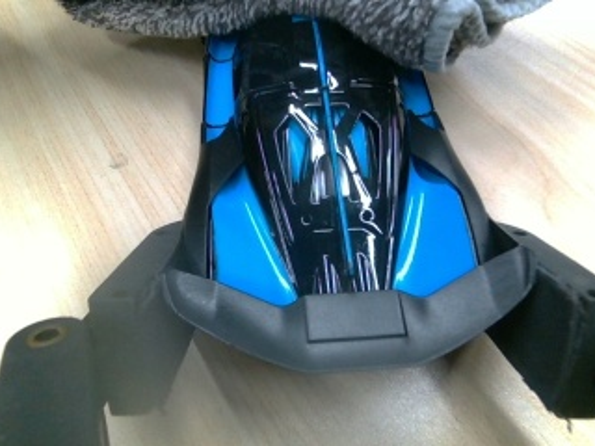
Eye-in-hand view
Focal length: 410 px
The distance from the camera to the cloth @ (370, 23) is 0.085m.
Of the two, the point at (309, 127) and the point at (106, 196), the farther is the point at (106, 196).
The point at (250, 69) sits 0.089m from the camera.
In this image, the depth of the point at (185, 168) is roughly 0.129m.
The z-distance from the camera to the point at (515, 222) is 0.117m.
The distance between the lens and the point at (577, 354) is 0.063m.
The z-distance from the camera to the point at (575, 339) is 0.063m.
